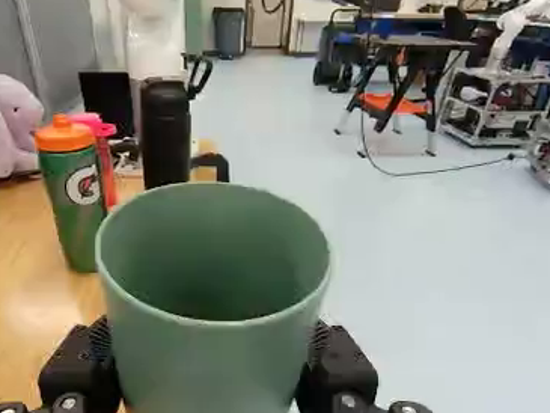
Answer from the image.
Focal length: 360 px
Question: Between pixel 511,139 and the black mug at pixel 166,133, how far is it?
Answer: Approx. 370.9 cm.

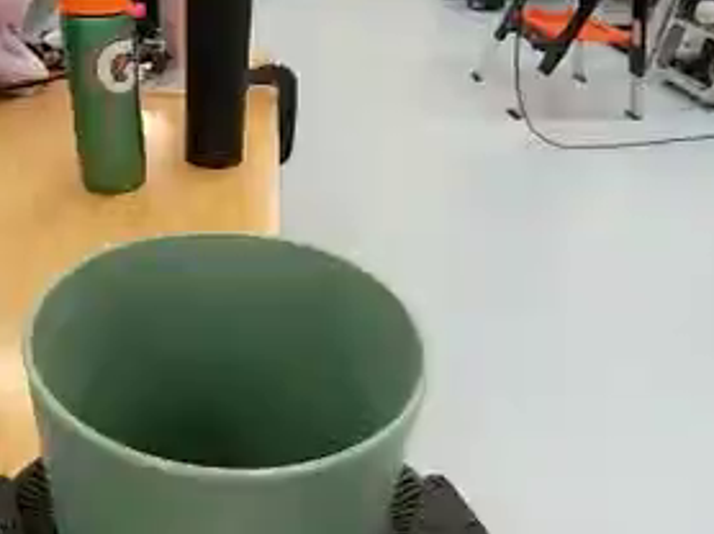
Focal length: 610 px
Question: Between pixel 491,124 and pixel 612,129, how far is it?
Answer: Approx. 53.7 cm.

